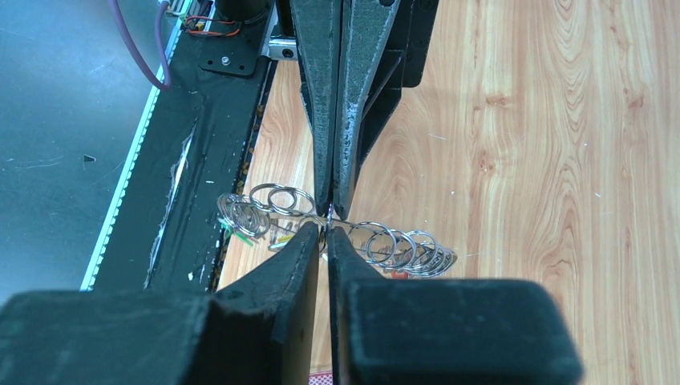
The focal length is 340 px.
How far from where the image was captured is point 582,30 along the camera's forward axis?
47.0 cm

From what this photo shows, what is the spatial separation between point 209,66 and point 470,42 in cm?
34.1

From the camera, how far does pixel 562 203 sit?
1.313 ft

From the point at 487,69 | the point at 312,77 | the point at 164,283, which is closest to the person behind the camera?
the point at 312,77

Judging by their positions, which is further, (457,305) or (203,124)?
(203,124)

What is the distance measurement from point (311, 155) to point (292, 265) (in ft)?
1.029

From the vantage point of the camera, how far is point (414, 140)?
41.6cm

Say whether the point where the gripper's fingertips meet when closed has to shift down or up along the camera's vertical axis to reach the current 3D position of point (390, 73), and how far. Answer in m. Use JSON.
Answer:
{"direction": "up", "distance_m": 0.069}

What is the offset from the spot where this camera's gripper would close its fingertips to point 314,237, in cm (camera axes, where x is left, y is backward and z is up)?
(0.2, 2.2, 0.1)

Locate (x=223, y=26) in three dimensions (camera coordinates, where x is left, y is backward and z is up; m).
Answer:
(0.146, -0.440, 0.210)

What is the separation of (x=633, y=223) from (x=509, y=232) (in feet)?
0.491

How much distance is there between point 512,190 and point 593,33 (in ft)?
0.888

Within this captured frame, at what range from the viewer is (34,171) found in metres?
0.386

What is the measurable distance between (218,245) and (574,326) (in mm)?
393

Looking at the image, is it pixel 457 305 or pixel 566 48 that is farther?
pixel 566 48

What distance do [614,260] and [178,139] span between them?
519 mm

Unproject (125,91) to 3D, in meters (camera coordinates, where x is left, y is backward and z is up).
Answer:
(0.258, -0.417, 0.122)

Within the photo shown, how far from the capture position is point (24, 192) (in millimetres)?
380

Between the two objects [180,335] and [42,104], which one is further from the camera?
[42,104]

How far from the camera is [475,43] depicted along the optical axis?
45.7cm

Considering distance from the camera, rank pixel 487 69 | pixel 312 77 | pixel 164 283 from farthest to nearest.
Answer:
pixel 487 69
pixel 164 283
pixel 312 77

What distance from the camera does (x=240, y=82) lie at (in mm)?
426

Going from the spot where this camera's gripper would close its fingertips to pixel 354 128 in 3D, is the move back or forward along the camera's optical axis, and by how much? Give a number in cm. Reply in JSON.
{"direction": "back", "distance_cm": 2.5}

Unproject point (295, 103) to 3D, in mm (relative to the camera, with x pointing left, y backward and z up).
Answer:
(50, -424, 108)

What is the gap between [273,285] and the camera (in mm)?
83

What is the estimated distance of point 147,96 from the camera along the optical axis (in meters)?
0.416

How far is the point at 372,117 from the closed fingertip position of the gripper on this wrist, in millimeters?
59
